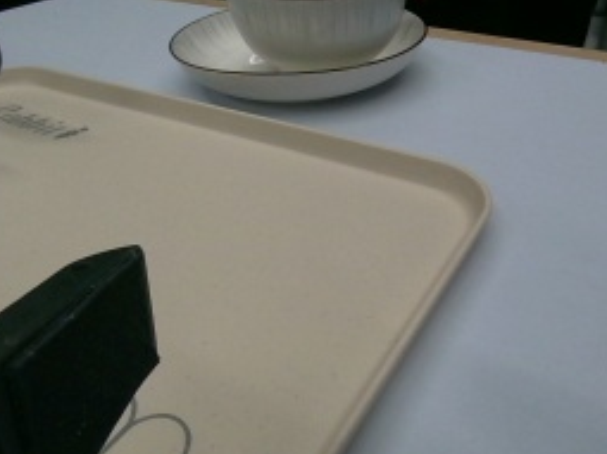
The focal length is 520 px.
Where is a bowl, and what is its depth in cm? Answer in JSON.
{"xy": [317, 8], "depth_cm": 28.4}
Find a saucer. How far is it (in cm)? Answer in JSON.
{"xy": [208, 46], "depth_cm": 38.5}
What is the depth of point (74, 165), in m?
0.28
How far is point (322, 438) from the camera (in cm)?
14.7
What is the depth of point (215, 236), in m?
0.22
